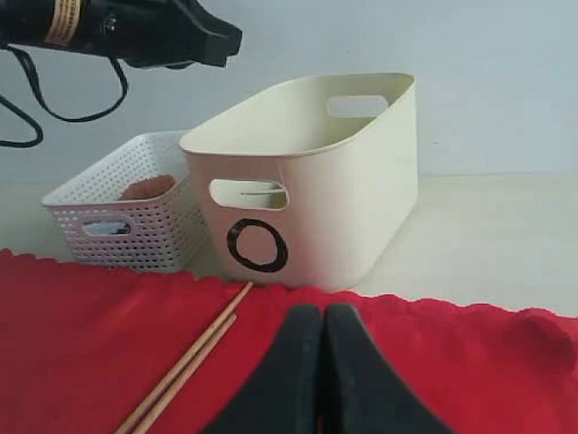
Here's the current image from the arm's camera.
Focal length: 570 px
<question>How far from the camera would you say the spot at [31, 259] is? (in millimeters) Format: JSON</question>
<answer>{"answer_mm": 616}</answer>
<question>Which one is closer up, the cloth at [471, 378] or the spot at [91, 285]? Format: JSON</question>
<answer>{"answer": "cloth at [471, 378]"}</answer>
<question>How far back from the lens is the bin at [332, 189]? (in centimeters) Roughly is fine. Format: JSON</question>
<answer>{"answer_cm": 43}</answer>
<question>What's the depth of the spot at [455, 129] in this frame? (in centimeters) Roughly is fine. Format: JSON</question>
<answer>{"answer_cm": 65}</answer>
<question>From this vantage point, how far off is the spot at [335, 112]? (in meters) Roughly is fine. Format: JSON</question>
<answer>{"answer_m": 0.67}</answer>
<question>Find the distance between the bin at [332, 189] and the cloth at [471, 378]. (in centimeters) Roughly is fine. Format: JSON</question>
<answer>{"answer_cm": 16}</answer>
